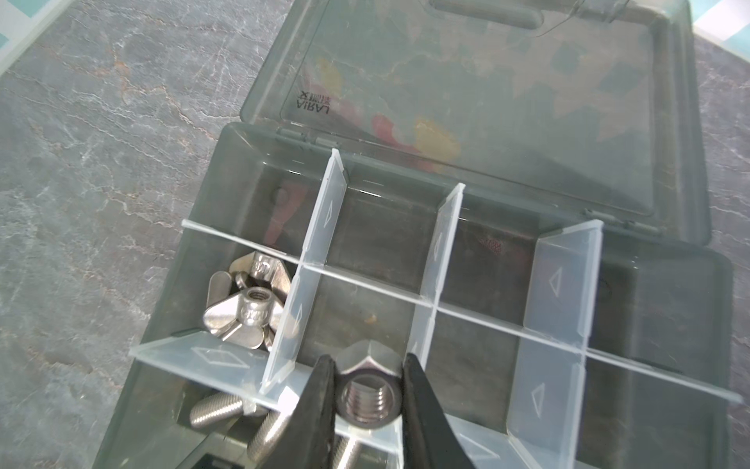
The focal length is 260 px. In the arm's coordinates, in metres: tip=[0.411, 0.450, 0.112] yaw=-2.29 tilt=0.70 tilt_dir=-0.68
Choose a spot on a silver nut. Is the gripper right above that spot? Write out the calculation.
Silver nut: pixel (367, 396)
Spot straight below the gripper: (365, 374)
Error right in the image ≈ 0.001 m
Error up in the image ≈ -0.003 m
Image right, in the arm's axes = (cos(yaw), sin(yaw)) = (cos(-2.29), sin(-2.29)) = (-0.659, -0.752)
Image up, in the arm's axes = (-sin(yaw), cos(yaw)) = (0.752, -0.659)
Move = error right × image right + error up × image up = 0.001 × (-0.659, -0.752) + (-0.003) × (0.752, -0.659) = (-0.003, 0.001) m
New position = tip + move = (0.411, 0.450) + (-0.003, 0.001) = (0.408, 0.451) m
Length of the move = √((-0.003)² + 0.001²) = 0.003 m
Lined up (within 0.02 m)? 0.003 < 0.02, so yes
